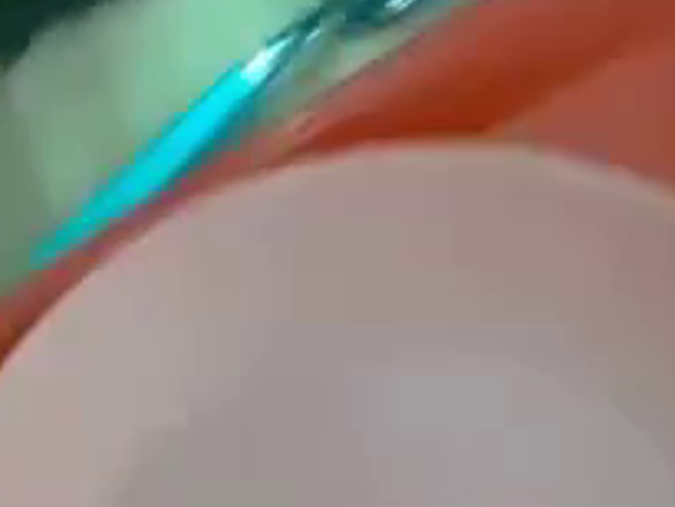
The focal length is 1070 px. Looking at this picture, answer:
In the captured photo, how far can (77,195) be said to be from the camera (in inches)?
12.28

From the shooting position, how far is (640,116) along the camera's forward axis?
26.1 centimetres

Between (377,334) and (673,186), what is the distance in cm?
7.3

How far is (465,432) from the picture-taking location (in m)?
0.247

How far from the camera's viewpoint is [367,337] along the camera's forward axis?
0.261 m

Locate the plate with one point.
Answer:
(452, 390)

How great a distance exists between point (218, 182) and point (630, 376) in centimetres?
10.7

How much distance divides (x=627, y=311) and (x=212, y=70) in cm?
13.4

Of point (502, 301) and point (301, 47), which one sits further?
point (301, 47)

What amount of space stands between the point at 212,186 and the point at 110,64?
75mm

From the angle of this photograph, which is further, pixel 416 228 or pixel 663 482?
pixel 416 228

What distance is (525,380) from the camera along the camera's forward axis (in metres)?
0.247

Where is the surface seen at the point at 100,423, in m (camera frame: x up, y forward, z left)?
(-0.044, 0.275, 0.062)

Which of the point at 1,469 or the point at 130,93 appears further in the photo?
the point at 130,93

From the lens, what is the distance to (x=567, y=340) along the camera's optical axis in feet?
0.808

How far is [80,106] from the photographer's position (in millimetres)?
322

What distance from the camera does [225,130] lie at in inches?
11.72

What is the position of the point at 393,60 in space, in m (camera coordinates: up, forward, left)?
(0.044, 0.265, -0.012)
